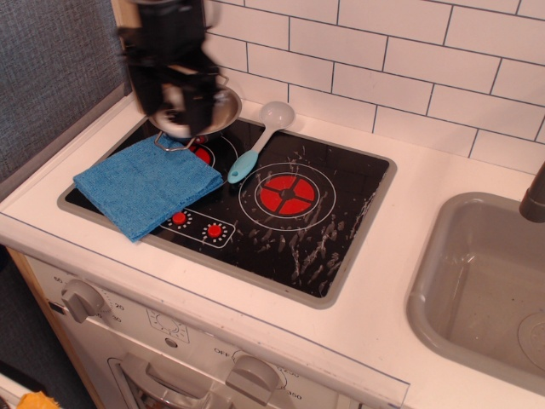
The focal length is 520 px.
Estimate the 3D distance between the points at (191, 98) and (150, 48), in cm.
4.9
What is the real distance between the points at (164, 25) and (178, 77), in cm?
4.4
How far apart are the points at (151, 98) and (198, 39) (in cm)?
7.1
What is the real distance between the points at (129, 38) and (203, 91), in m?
0.078
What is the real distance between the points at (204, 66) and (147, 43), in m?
0.050
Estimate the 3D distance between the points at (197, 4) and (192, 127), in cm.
9.0
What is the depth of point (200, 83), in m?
0.383
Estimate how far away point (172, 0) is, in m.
0.352
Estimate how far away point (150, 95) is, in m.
0.433
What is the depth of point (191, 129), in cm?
41.0
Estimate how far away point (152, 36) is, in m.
0.377
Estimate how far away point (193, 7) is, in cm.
37.7
